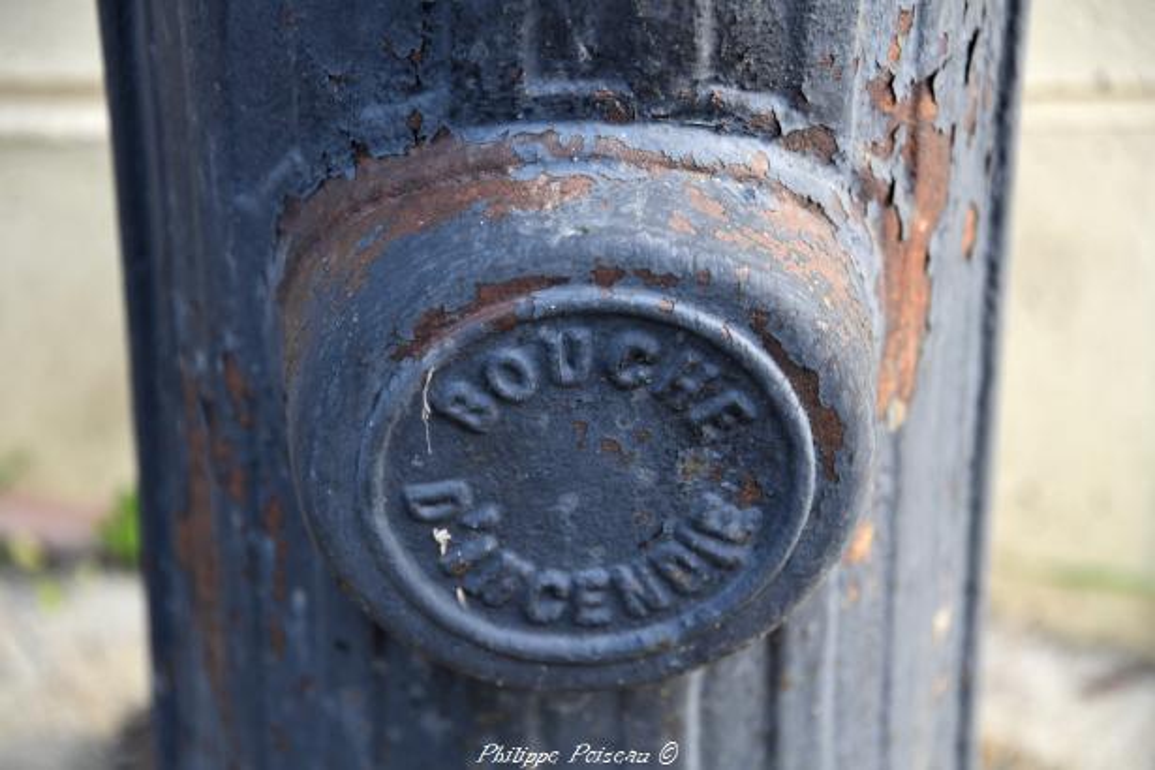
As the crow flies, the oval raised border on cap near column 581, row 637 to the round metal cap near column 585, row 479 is 42 mm.
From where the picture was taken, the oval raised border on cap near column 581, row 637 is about 526 mm away.
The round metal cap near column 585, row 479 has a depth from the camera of 513 mm.
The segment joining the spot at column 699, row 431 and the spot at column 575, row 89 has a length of 90 mm.
